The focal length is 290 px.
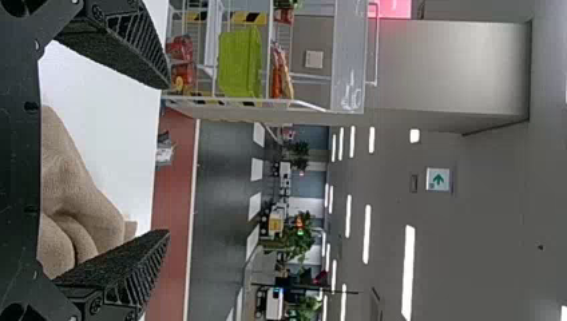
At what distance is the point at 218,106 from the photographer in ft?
7.63

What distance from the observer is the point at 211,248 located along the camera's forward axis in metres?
3.92

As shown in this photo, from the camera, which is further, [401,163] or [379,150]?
[379,150]

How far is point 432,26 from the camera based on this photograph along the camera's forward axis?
6.874ft

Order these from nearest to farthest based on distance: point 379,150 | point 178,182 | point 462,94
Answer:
point 462,94, point 178,182, point 379,150

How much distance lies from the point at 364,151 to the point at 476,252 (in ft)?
15.84

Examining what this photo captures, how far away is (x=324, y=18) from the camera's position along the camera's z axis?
2156mm

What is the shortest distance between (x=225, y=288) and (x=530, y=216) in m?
4.22

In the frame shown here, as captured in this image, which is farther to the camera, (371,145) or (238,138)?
(371,145)

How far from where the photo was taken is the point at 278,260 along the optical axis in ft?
31.33

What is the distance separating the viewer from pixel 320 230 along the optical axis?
10.87m

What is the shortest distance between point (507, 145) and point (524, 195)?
0.42 metres

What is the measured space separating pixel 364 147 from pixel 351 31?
5.86 meters

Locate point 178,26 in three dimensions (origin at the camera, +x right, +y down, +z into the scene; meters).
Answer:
(-0.790, -1.001, 2.161)

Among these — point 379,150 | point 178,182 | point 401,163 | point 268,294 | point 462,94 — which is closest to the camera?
point 462,94

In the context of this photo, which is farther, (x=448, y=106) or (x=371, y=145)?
(x=371, y=145)

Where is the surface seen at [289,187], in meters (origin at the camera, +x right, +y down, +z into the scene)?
(0.227, 1.115, 11.290)

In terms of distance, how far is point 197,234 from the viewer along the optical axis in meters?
3.35

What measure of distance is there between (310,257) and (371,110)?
368.83 inches

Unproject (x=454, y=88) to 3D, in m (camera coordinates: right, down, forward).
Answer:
(1.221, -0.504, 2.060)

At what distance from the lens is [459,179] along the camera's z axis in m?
2.87

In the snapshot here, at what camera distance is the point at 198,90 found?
218.2 cm

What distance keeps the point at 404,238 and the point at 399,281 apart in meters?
0.70
